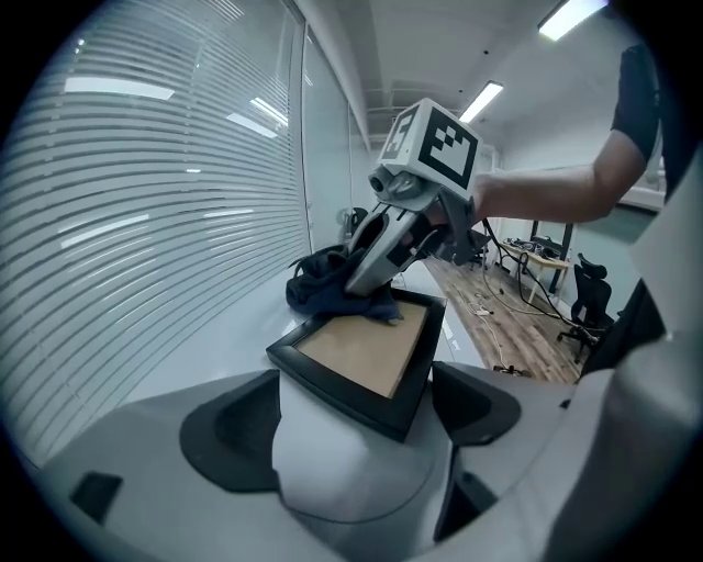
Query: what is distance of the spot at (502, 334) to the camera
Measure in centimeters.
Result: It's 126.8 cm away.
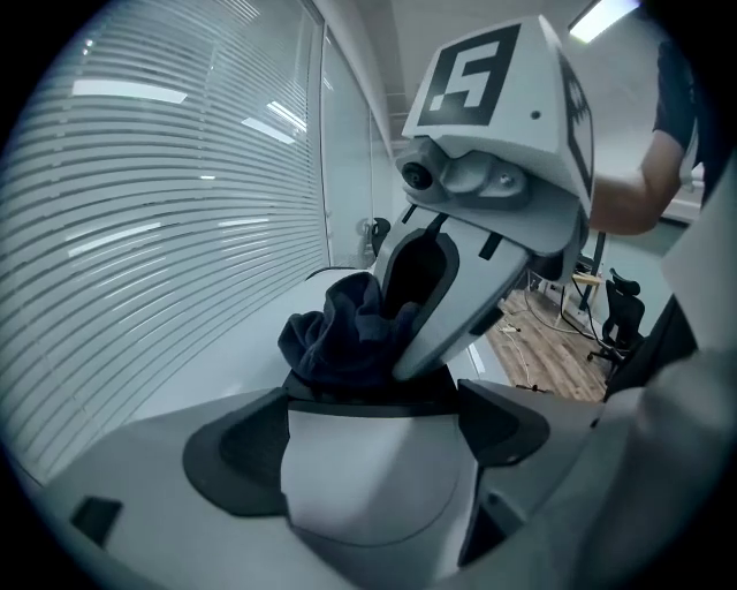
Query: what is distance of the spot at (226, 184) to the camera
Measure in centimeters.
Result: It's 28.3 cm away.
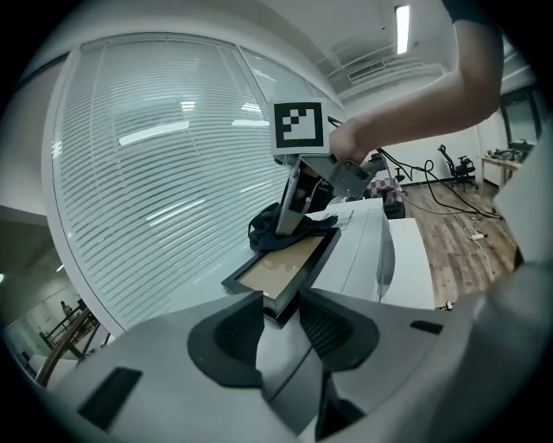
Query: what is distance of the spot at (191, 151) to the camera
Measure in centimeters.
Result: It's 40.3 cm away.
